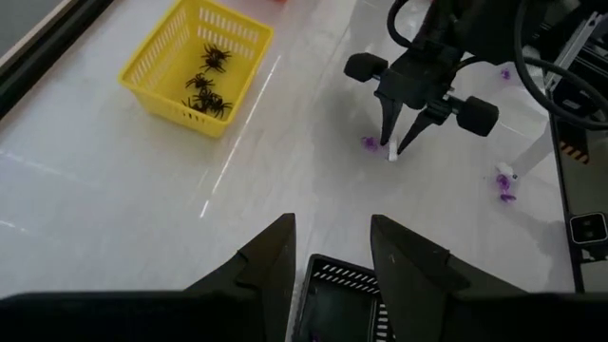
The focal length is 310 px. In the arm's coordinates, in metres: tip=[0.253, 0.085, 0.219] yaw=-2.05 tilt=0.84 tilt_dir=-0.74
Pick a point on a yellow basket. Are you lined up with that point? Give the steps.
Yellow basket: at (194, 66)
Going straight down, the gripper lands at: (254, 289)
Offset right in the image: about -0.095 m
Offset up in the image: about 0.254 m
Image right, in the arm's axes = (cos(yaw), sin(yaw)) = (cos(-2.05), sin(-2.05)) = (-0.461, -0.887)
Image up, in the arm's axes = (-sin(yaw), cos(yaw)) = (0.887, -0.461)
Move = offset right * image right + offset up * image up = -0.095 * (-0.461, -0.887) + 0.254 * (0.887, -0.461) = (0.269, -0.033) m
Goal = tip + move = (0.253, 0.085) + (0.269, -0.033) = (0.522, 0.052) m
Length of the move = sqrt(0.269^2 + (-0.033)^2) = 0.271 m
Lined up (within 0.02 m)? 0.271 >= 0.02, so no
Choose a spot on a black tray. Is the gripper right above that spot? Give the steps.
Black tray: at (338, 304)
Going straight down, the gripper lands at: (254, 289)
Offset right in the image: about 0.088 m
Offset up in the image: about -0.013 m
Image right, in the arm's axes = (cos(yaw), sin(yaw)) = (cos(-2.05), sin(-2.05)) = (-0.461, -0.887)
Image up, in the arm's axes = (-sin(yaw), cos(yaw)) = (0.887, -0.461)
Move = offset right * image right + offset up * image up = 0.088 * (-0.461, -0.887) + (-0.013) * (0.887, -0.461) = (-0.052, -0.072) m
Goal = tip + move = (0.253, 0.085) + (-0.052, -0.072) = (0.201, 0.013) m
Length of the move = sqrt((-0.052)^2 + (-0.072)^2) = 0.089 m
Lined up (within 0.02 m)? 0.089 >= 0.02, so no
